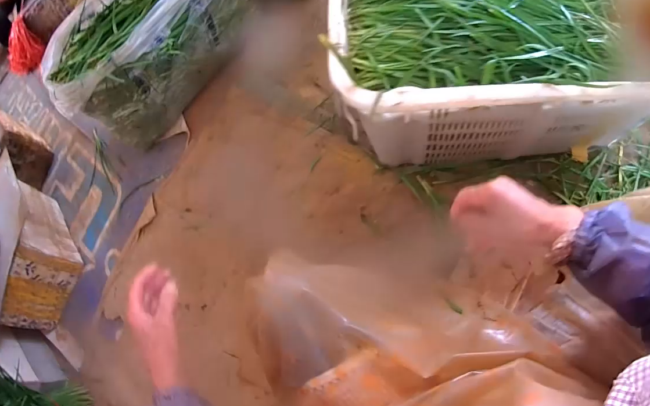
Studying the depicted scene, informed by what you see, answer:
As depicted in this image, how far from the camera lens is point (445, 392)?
0.308 meters

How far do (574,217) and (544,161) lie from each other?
1.618ft

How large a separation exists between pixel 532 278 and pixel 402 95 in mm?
343

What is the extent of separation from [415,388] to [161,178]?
86.4cm

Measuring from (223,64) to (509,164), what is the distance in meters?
0.810

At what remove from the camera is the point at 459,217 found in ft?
1.336

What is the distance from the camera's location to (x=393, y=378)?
35.3cm

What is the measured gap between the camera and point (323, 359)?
1.155 ft

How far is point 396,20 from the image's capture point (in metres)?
0.569

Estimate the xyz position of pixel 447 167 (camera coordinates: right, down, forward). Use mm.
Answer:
(271, -77, 758)

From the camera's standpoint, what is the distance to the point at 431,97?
0.449m

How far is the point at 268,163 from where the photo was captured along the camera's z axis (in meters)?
0.866

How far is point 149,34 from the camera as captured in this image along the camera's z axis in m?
0.656

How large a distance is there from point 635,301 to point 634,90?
0.364 metres

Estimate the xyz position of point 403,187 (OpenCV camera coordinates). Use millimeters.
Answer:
(168, -33, 757)

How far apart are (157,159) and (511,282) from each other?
3.166ft

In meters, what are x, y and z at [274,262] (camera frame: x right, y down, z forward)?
(-0.061, 0.070, 0.415)

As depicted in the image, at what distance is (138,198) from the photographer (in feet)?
3.122

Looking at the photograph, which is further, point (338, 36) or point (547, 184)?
point (547, 184)
